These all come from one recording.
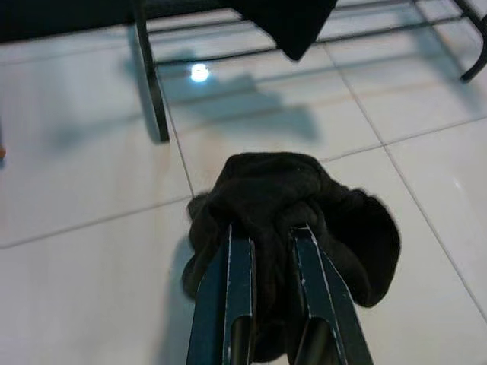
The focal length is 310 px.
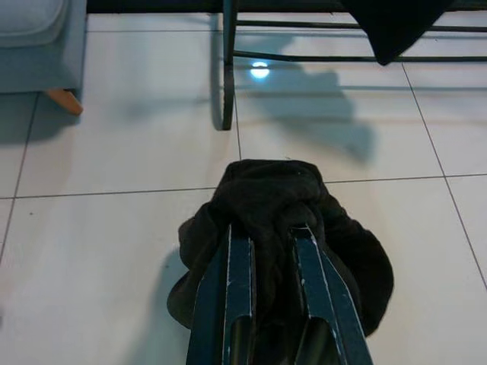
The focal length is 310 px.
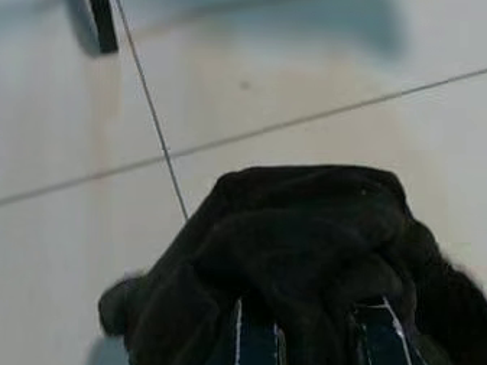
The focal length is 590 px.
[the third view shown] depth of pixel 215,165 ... 82.1 centimeters
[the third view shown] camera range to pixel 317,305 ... 9.0 centimeters
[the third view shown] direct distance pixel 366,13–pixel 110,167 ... 46.1 centimeters
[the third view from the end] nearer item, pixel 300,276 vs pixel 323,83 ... Pixel 300,276
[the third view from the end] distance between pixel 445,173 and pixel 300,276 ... 103.2 centimeters
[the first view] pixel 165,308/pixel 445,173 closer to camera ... Pixel 165,308
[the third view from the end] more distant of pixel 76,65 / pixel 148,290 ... Pixel 76,65
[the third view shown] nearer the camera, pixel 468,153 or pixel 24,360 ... Pixel 24,360
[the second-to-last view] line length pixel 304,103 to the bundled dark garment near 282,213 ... 90.7 centimeters
